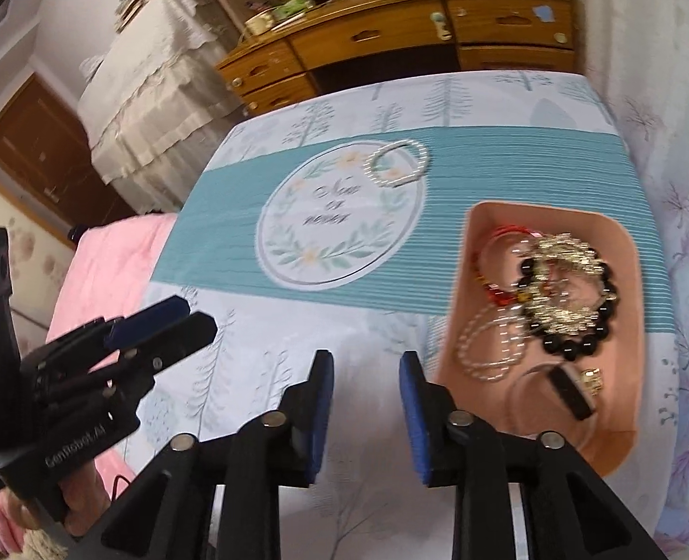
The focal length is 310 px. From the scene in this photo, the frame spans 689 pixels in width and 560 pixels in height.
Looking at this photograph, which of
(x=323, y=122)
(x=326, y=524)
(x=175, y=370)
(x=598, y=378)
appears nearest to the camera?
(x=598, y=378)

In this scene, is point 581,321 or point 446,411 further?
point 581,321

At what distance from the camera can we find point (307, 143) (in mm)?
412

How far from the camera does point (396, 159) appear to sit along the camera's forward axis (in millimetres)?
320

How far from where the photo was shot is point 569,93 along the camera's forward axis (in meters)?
0.26

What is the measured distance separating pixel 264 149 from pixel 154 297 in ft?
0.96

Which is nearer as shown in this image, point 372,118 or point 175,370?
point 175,370

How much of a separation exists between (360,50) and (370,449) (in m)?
0.98

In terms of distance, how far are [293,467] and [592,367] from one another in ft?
0.67

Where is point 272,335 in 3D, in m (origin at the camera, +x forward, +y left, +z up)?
(0.282, 0.069, -0.053)

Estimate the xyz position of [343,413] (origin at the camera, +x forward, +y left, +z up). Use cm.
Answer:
(22.0, 0.2, -10.3)

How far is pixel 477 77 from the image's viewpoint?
1.116 feet

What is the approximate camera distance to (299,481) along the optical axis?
0.07m

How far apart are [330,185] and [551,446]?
0.33m

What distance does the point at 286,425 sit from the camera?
0.08m

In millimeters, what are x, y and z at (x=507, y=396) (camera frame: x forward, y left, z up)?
(174, -109, -79)

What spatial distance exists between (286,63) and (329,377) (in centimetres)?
107.4

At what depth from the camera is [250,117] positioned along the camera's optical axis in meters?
1.10

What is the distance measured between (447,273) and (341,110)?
328 mm

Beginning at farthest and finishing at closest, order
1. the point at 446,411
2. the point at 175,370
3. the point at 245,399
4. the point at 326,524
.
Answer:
1. the point at 175,370
2. the point at 245,399
3. the point at 326,524
4. the point at 446,411

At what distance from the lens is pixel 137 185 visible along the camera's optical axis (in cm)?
162.6

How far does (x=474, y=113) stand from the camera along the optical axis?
307mm

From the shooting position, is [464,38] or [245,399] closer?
[245,399]
